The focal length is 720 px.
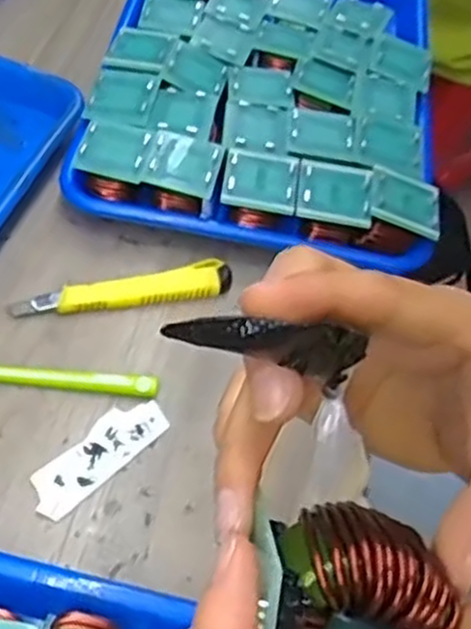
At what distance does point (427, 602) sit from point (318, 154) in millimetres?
364

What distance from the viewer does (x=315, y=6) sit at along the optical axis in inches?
22.93

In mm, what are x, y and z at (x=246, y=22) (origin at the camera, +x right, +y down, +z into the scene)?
(9, -231, 558)

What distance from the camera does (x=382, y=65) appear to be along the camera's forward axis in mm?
541

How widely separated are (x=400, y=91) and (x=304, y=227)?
0.150m

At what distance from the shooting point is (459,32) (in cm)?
114.3

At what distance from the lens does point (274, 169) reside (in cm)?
47.4

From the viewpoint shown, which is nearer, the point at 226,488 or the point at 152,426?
the point at 226,488

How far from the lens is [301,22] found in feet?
1.870

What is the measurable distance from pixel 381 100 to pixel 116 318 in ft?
0.820

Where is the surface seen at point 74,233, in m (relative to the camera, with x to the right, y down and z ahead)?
(-0.109, -0.055, 0.481)

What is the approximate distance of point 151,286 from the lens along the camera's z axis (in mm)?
457

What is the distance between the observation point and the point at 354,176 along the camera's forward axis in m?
0.479

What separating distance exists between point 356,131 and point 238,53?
4.44 inches

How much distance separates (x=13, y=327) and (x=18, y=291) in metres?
0.026

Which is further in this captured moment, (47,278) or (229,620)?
(47,278)

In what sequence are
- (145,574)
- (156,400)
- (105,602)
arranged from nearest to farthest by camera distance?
(105,602)
(145,574)
(156,400)

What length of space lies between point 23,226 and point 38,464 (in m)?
0.164

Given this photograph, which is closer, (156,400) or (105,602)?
(105,602)

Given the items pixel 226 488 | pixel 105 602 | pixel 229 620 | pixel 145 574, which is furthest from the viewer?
pixel 145 574

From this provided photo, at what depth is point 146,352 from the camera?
0.446 meters

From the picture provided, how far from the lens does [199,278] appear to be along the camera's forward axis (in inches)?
18.31

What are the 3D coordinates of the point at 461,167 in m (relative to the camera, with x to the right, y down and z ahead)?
(0.457, -0.304, 1.522)
